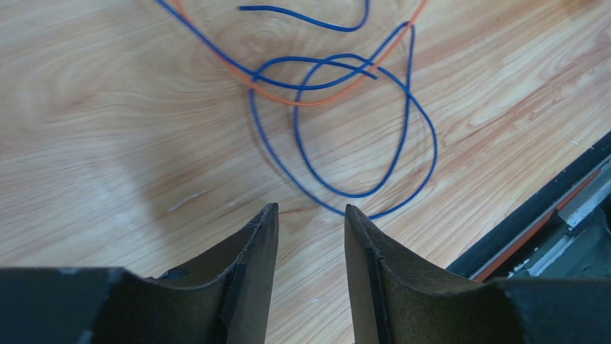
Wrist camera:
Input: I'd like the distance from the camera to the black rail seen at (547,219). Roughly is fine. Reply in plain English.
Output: Depth: 10 inches.
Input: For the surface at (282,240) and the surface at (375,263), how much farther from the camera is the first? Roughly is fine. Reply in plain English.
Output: Around 3 inches, I think.
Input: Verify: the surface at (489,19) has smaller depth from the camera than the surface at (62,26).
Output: No
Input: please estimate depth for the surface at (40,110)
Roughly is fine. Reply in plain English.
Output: It's 5 inches away.
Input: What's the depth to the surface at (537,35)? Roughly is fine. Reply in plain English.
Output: The surface at (537,35) sits about 9 inches away.
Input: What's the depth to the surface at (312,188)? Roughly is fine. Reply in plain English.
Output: I'd estimate 6 inches.
